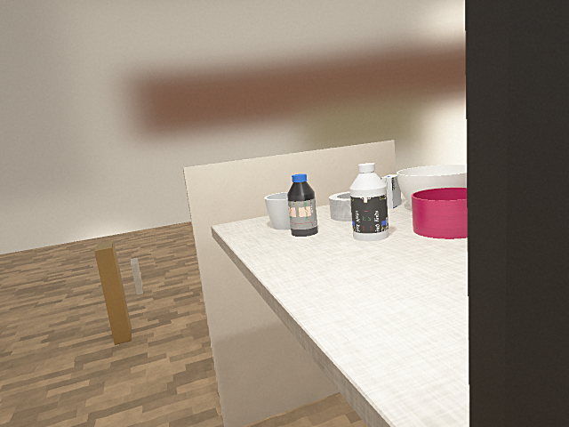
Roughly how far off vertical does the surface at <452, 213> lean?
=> About 0 degrees.
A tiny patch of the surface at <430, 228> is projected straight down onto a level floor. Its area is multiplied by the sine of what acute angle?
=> About 1 degree.
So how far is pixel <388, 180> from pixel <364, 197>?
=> About 268 millimeters.
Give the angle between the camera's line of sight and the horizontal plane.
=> About 12 degrees.
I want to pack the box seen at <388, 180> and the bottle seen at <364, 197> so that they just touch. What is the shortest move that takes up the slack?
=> About 199 millimeters.
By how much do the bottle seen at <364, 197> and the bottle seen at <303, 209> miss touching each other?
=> About 81 millimeters.
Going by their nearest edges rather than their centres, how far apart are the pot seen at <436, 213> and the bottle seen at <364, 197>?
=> About 47 millimeters.
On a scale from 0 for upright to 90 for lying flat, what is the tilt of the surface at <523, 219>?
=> About 0 degrees.
